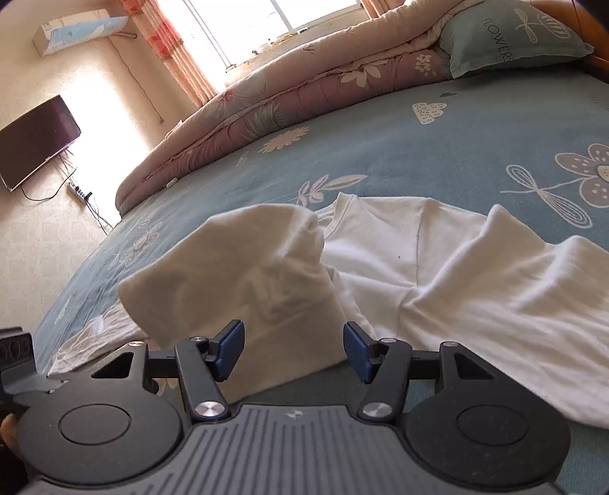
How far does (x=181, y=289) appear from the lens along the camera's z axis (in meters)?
0.177

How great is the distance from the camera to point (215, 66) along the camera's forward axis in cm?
212.4

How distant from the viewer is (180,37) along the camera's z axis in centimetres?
176.9

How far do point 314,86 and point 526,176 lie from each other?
69.2cm

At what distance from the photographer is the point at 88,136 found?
1601 mm

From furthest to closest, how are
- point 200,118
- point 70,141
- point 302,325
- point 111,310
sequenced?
point 70,141, point 200,118, point 111,310, point 302,325

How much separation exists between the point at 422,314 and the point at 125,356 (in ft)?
0.566

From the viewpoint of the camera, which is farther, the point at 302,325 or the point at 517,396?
the point at 302,325

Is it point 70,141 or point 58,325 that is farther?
point 70,141

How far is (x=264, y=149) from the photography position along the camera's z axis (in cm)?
72.6

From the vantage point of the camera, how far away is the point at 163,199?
3.108 ft

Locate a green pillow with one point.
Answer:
(510, 34)

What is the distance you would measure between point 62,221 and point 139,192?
0.826 m

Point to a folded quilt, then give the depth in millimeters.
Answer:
(285,99), 776 millimeters

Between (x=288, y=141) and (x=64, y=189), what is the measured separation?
1.778 m

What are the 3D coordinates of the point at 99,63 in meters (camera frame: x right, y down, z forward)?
(-1.762, -1.782, 1.607)

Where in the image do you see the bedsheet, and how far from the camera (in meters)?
(381, 152), 0.404 meters

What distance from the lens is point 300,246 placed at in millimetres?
181

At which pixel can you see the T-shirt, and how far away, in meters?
[438, 266], 0.205 meters

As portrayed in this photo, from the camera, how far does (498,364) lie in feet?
0.426

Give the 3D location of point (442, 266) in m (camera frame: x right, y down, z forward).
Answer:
(0.116, 0.004, 0.203)
